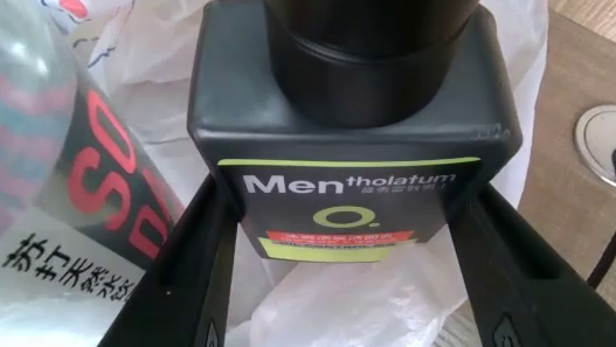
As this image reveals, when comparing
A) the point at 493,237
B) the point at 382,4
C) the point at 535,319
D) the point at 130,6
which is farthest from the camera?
the point at 130,6

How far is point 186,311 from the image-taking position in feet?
0.24

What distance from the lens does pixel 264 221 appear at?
0.11 meters

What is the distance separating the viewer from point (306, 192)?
0.09m

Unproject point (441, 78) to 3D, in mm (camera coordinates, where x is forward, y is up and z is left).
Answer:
(68, 17, -24)

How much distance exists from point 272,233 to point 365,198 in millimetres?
37

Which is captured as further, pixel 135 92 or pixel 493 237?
pixel 135 92

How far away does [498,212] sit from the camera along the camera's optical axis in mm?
96

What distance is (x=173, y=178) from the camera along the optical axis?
19.4 centimetres

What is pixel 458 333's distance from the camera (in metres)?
0.18

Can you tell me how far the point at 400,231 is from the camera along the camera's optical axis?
0.383 ft

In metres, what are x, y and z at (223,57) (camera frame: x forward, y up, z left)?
(0.078, 0.023, 0.017)

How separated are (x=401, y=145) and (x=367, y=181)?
16mm

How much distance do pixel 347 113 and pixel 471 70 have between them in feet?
0.09

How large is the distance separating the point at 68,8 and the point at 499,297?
0.22 m

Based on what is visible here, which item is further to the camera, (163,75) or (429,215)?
(163,75)

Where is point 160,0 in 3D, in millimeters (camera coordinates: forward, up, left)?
(205, 93, 79)

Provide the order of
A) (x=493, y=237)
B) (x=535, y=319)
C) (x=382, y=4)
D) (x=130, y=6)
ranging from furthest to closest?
(x=130, y=6) → (x=493, y=237) → (x=535, y=319) → (x=382, y=4)

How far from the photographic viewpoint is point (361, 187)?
88 mm

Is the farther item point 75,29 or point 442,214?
point 75,29

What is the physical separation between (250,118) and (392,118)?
2.6 cm

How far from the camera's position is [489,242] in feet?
0.29
